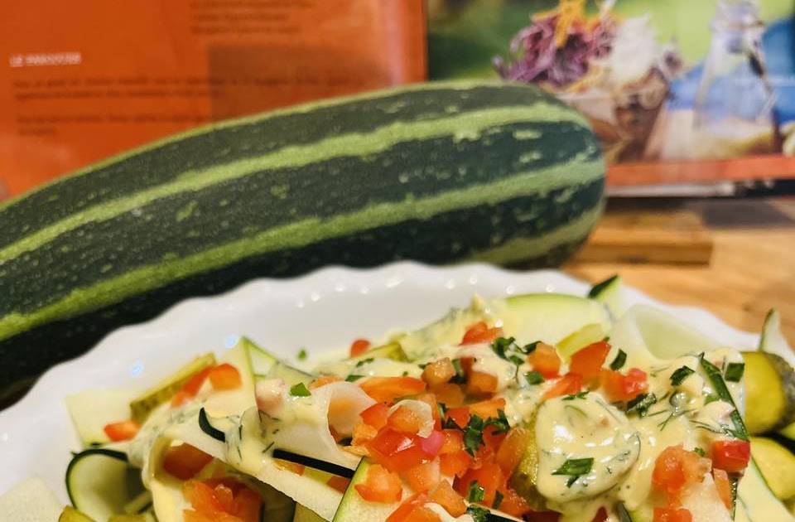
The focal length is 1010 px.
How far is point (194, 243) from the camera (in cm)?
41.4
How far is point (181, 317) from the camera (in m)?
0.386
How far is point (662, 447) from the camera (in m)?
0.290
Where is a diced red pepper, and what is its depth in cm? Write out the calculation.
Location: (392, 388)
Edges: (361, 388), (424, 386)
Size in pixels = √((424 − 361)² + (388 − 386)²) = 63 px
Physical size ≈ 1.9 cm
Depth = focal length × physical size ÷ size in pixels = 1010 × 1.9 ÷ 63 = 30.5 cm
